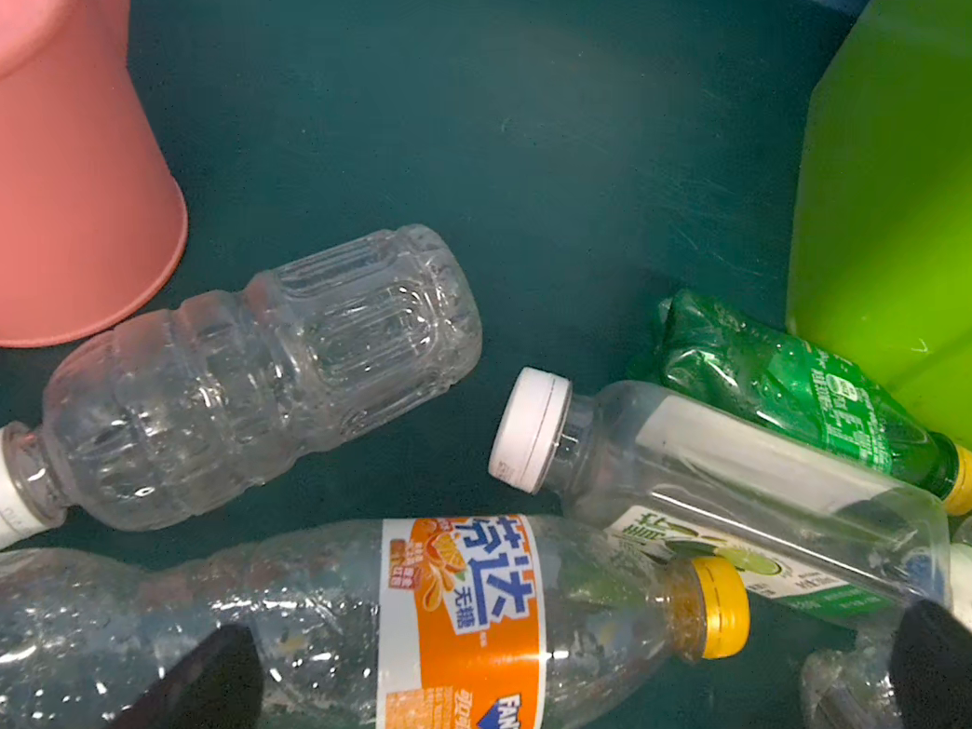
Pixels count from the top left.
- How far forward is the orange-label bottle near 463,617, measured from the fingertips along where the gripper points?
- 5 centimeters from the fingertips.
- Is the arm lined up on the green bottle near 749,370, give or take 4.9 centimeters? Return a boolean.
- false
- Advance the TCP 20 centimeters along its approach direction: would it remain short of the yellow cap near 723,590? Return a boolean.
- false
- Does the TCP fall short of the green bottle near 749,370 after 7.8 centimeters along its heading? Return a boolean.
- true
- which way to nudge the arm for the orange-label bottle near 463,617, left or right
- For the orange-label bottle near 463,617, it's left.
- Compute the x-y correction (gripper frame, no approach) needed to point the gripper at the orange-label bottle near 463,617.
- Shift 3 centimeters to the left and 7 centimeters down.
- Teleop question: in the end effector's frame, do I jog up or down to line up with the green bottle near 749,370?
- For pointing at the green bottle near 749,370, the required vertical shift in the end effector's frame is down.
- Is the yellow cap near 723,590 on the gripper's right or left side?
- Right, that's it.
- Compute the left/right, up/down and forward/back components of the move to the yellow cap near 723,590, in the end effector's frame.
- Measured from the fingertips in the gripper's frame, the yellow cap near 723,590 lies 5 centimeters to the right, 9 centimeters down and 8 centimeters forward.
